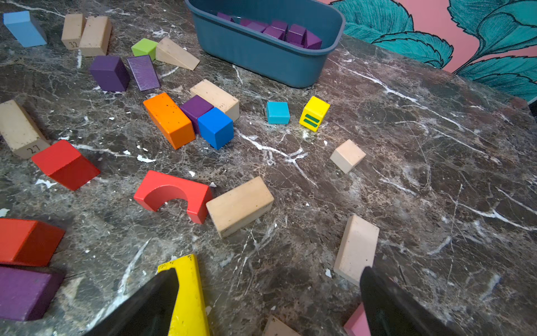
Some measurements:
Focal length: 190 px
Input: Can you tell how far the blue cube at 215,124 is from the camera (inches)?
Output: It's about 8.7 inches away.
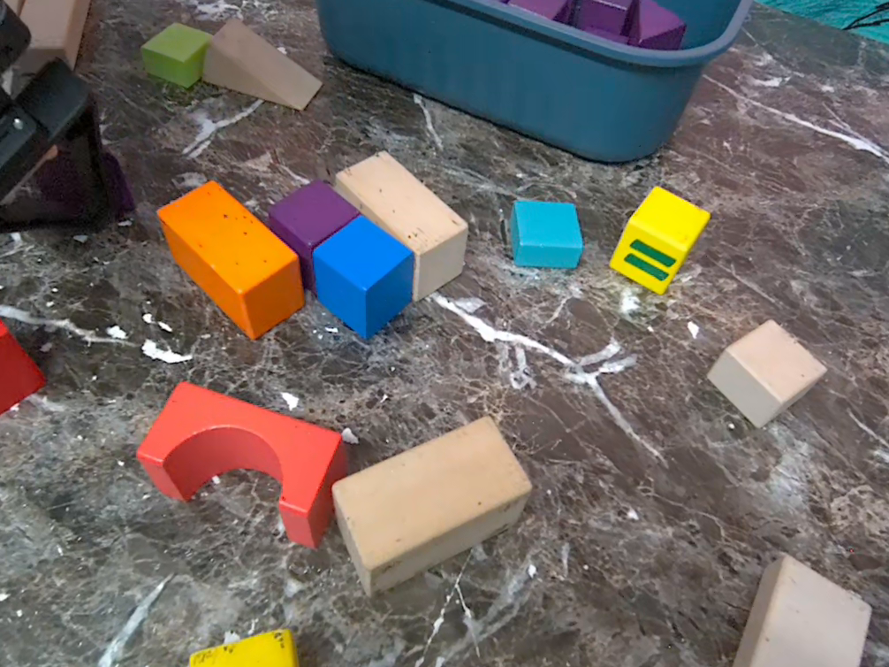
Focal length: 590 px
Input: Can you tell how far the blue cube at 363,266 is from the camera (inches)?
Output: It's about 9.5 inches away.
